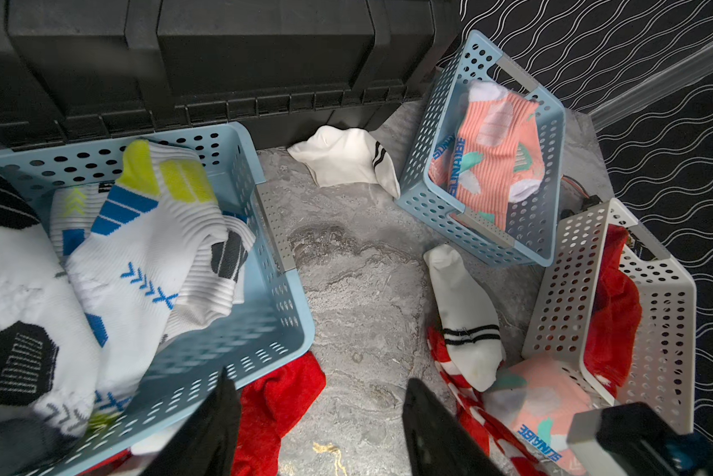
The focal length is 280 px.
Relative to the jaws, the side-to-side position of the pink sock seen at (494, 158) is 9.7 in right.
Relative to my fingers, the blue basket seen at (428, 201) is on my right.
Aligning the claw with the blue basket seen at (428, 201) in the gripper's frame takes 5.3 in right and 1.6 in down.
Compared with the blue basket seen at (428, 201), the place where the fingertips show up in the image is lower.
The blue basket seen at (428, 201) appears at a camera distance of 14.4 in.
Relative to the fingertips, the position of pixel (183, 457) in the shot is lower.
